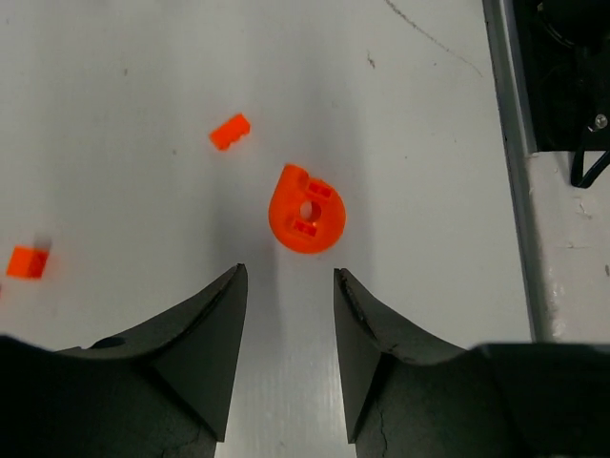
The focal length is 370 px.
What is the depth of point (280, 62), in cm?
24.0
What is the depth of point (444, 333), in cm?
23.0
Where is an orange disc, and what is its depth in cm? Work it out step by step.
Position in the image: (308, 217)
Endpoints: (272, 199), (343, 227)
Apparent span = sqrt((343 - 272)^2 + (227 - 199)^2) = 76 px
Actual span: about 4.6 cm
Distance = focal length * actual span / apparent span = 370 * 4.6 / 76 = 22.4 cm
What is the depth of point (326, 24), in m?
0.25
